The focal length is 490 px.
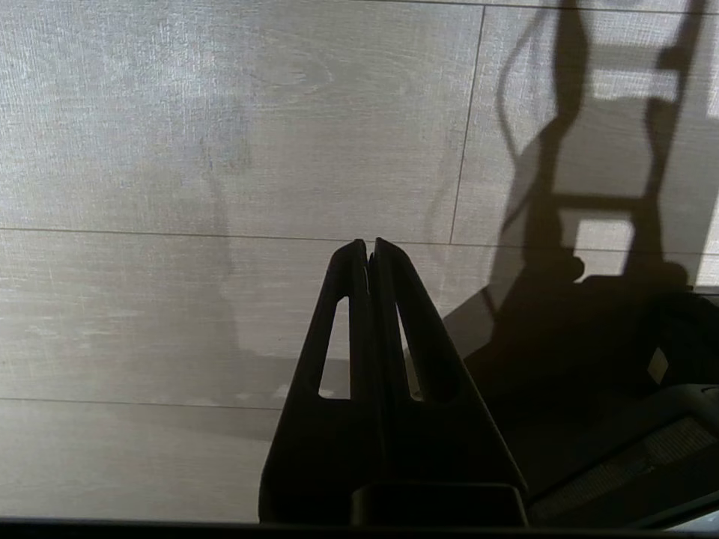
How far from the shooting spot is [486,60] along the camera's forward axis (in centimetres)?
39.7

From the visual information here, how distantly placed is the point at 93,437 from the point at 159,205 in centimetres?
29.7

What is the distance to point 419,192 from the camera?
0.437m

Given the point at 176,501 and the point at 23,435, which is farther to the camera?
the point at 176,501

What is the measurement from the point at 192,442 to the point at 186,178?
30.3 cm

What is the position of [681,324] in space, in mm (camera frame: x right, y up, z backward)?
(275, -47, -435)

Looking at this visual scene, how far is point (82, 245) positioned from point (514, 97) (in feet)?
1.332

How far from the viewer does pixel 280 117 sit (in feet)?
1.331

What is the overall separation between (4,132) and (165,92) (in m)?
0.148

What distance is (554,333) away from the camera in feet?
1.646

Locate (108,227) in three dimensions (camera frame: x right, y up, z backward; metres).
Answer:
(-0.230, 0.039, -0.435)

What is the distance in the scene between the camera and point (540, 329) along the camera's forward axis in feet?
1.638

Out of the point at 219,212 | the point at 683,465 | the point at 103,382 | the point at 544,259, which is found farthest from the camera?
the point at 103,382

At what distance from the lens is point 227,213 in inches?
17.14

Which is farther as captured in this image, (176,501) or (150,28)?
(176,501)

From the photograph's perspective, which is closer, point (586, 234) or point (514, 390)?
point (586, 234)

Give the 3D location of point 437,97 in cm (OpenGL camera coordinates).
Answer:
(6.3, 14.1, -40.6)

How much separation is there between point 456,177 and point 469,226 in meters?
0.048

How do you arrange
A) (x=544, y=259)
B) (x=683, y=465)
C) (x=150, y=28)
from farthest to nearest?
(x=544, y=259) → (x=150, y=28) → (x=683, y=465)

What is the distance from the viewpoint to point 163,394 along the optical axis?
512mm

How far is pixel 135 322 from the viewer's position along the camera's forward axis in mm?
475

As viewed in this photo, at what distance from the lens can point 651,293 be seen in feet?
1.606

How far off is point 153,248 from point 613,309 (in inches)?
17.60
